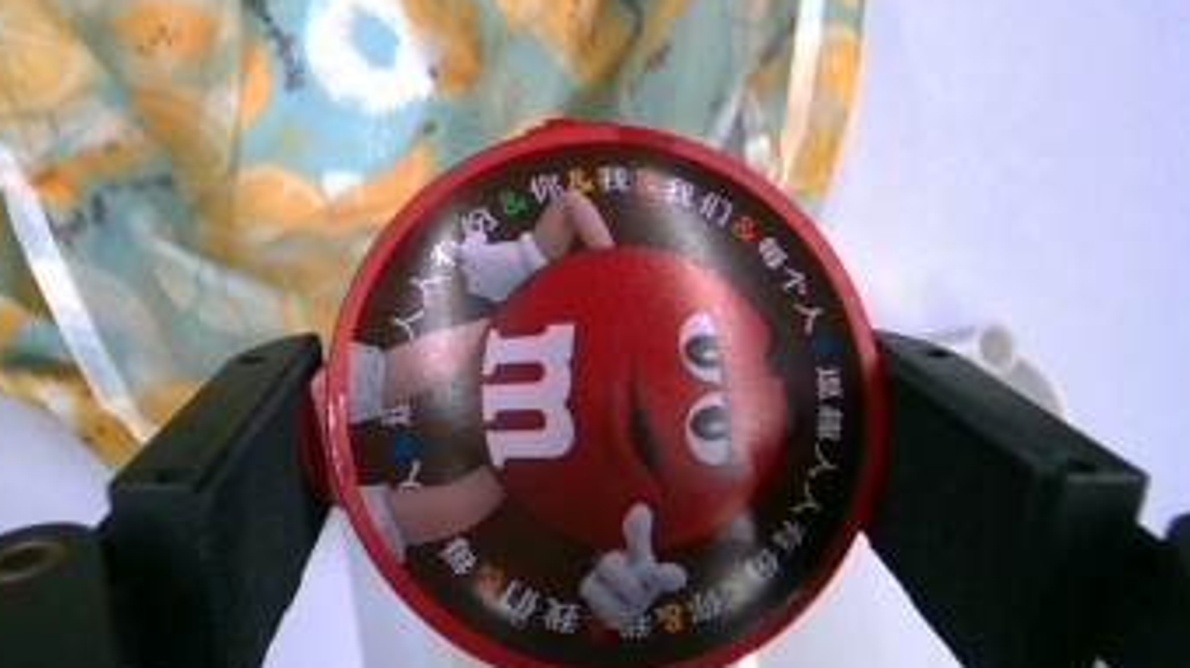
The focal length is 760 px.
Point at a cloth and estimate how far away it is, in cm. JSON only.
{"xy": [194, 75], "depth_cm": 22.2}
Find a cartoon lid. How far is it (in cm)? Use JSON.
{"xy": [600, 403], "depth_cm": 8.4}
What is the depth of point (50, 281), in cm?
17.6
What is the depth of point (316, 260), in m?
0.217
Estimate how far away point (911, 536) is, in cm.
8.4
